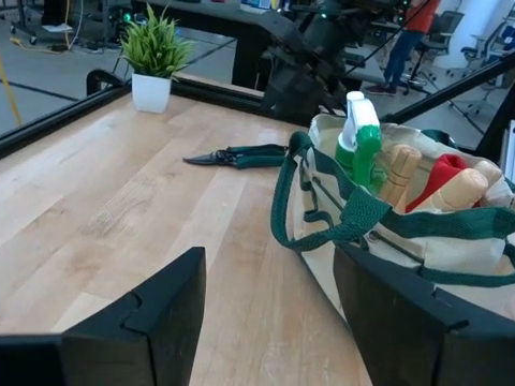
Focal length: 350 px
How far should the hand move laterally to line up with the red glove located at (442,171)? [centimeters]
right 16.4
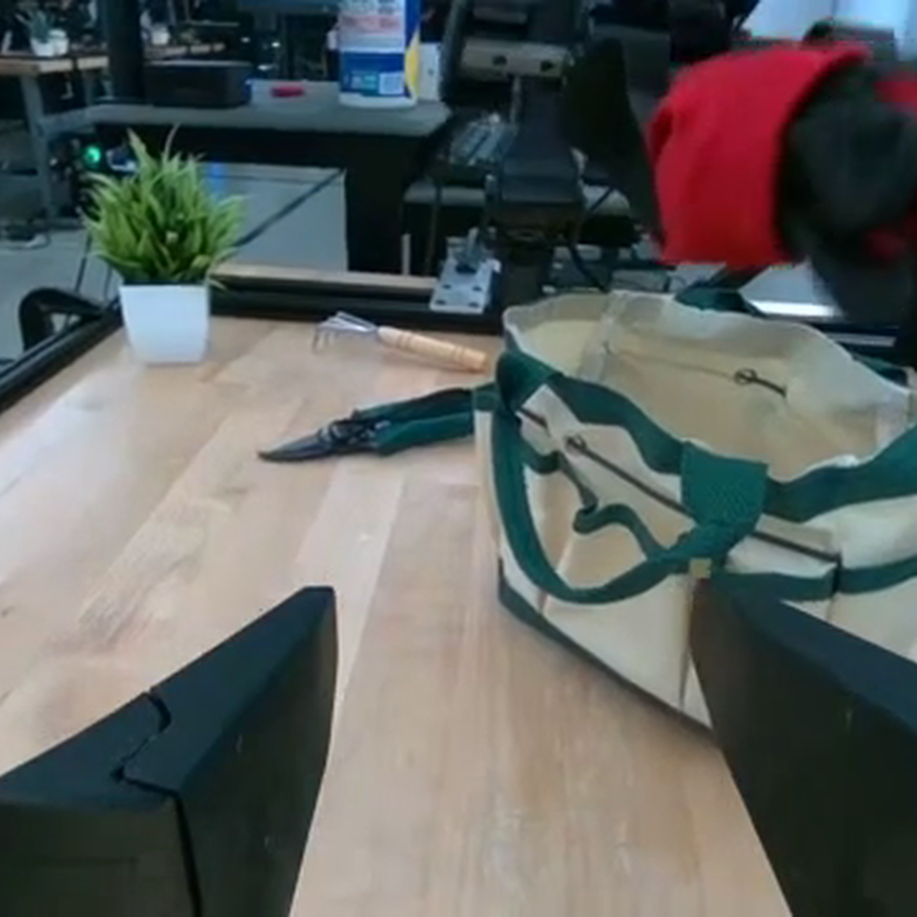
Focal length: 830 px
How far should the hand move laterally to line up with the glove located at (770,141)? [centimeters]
right 9.4
